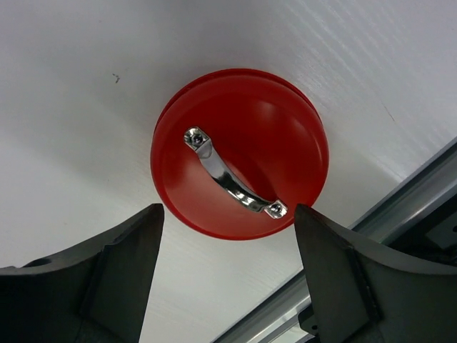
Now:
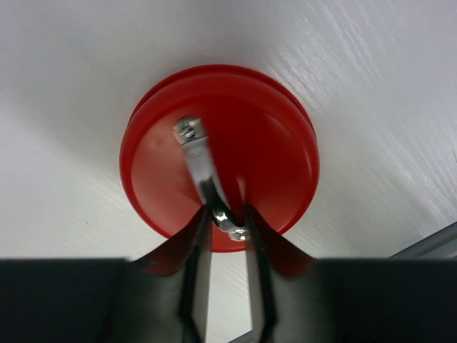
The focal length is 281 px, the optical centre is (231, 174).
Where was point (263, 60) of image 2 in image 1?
[180, 48]
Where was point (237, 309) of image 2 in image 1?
[221, 294]
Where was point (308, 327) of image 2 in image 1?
on the gripper
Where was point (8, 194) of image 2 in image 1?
out of view
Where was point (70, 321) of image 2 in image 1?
on the gripper
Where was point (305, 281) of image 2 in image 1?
on the gripper
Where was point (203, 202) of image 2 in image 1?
moved
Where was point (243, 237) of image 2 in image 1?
moved
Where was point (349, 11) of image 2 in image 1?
out of view
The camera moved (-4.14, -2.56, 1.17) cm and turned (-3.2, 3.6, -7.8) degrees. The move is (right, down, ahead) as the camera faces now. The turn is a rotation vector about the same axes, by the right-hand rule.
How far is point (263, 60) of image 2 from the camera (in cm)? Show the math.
Match in image 1: (180, 48)
Lens distortion: small
With the camera's turn undone = (180, 48) rotated by (3.2, -3.6, 7.8) degrees = (179, 20)
Shift in x = 179 − 263 = -84 px
Pixels from centre = 179 − 231 = -52 px
Depth = (focal length × move right − pixels from centre × move ahead) ÷ shift = (281 × (-4.14) − (-52) × 1.17) ÷ (-84) = (-1163.34 − (-60.84)) ÷ (-84) = -1102.5 ÷ (-84) = 13.1 cm
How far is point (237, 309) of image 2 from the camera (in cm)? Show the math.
Match in image 1: (221, 294)
Lens distortion: small
With the camera's turn undone = (221, 294) rotated by (3.2, -3.6, 7.8) degrees = (189, 273)
Shift in x = 189 − 237 = -48 px
Pixels from centre = 189 − 231 = -42 px
Depth = (focal length × move right − pixels from centre × move ahead) ÷ shift = (281 × (-4.14) − (-42) × 1.17) ÷ (-48) = (-1163.34 − (-49.14)) ÷ (-48) = -1114.2 ÷ (-48) = 23.2 cm
